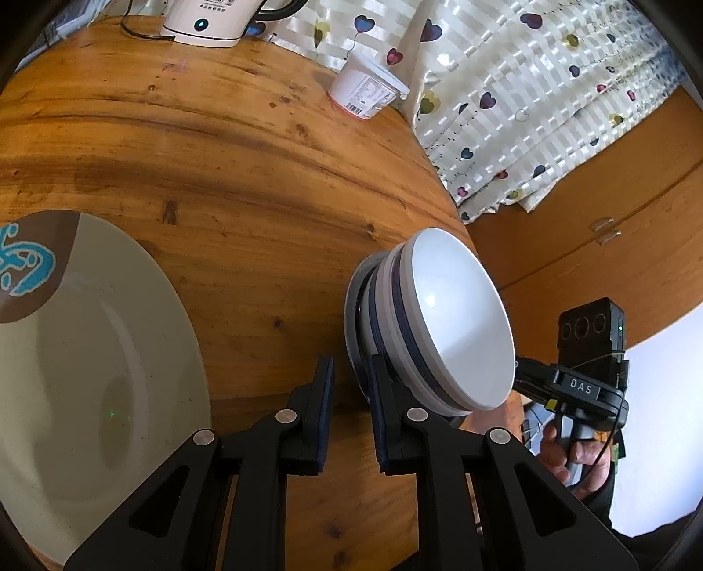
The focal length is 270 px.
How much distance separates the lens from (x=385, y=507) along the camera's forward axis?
0.451ft

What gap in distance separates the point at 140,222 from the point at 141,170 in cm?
4.4

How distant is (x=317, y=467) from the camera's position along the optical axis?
0.065m

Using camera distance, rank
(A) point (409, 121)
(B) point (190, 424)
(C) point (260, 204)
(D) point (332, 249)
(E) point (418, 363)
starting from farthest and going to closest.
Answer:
1. (A) point (409, 121)
2. (D) point (332, 249)
3. (C) point (260, 204)
4. (E) point (418, 363)
5. (B) point (190, 424)

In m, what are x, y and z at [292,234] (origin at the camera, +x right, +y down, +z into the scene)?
(-0.040, -0.043, 0.187)

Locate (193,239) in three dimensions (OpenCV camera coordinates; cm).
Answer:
(-9.1, -3.2, 13.7)

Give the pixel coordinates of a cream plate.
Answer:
(88,352)

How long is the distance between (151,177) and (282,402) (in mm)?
164

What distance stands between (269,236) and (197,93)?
18.6 centimetres

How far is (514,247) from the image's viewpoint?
89.4 centimetres

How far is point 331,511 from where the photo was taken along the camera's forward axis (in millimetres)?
118

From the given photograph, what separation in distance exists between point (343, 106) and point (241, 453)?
0.437m

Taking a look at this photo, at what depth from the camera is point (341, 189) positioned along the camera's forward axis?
0.246 m

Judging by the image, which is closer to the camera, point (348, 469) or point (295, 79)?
point (348, 469)

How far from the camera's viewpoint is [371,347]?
128 mm

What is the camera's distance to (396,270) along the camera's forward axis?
0.413 ft

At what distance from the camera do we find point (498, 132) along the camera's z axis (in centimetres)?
69.2

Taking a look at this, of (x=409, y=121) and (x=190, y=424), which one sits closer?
(x=190, y=424)
